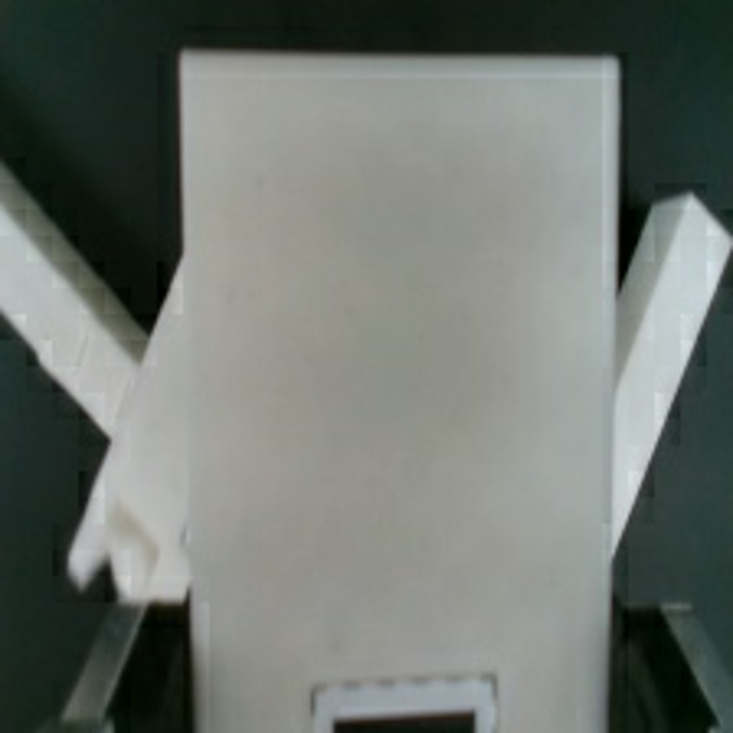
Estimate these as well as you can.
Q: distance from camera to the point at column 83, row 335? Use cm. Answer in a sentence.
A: I'd say 20.7 centimetres.
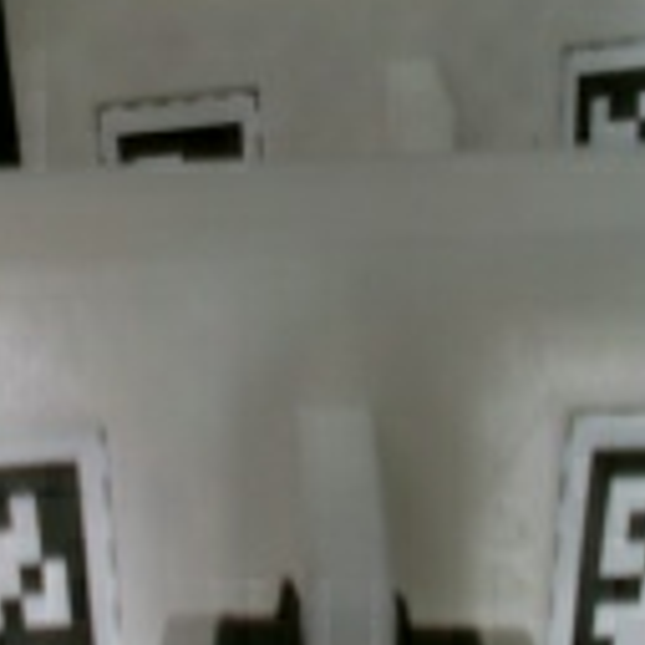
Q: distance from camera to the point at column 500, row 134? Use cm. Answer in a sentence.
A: I'd say 12.9 centimetres.
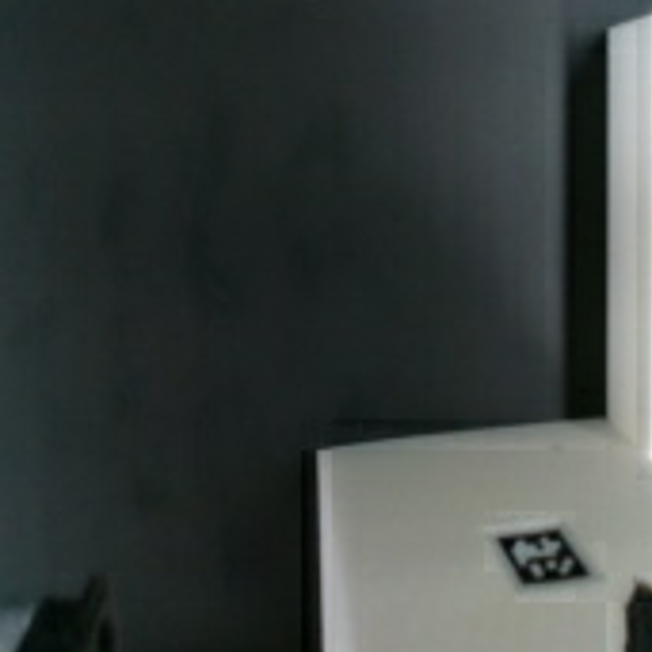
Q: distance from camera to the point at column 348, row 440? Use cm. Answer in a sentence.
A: I'd say 24.2 centimetres.
